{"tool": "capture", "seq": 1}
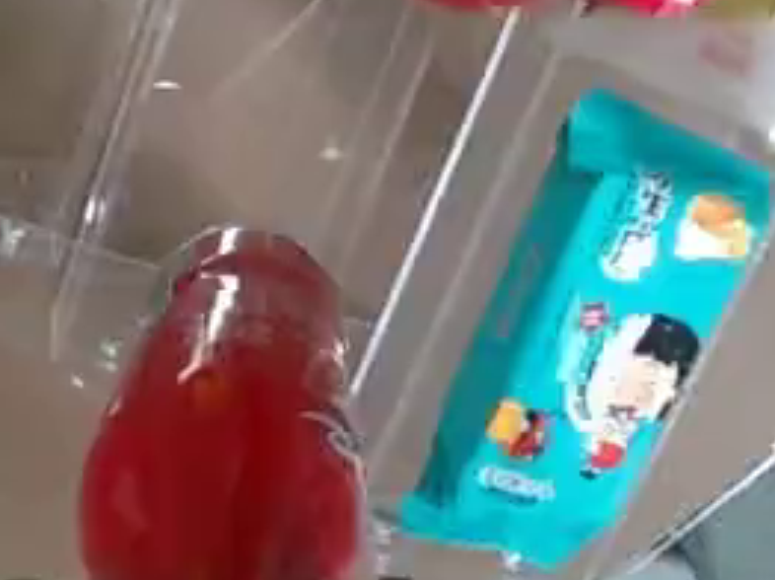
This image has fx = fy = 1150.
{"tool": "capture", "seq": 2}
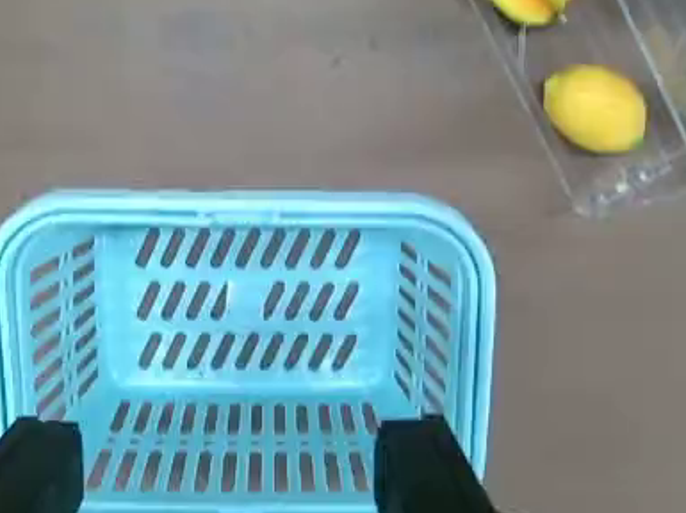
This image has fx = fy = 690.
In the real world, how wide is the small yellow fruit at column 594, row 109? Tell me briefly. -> Something like 7.9 cm.
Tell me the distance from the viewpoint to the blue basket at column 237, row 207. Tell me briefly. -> Roughly 42.7 cm.
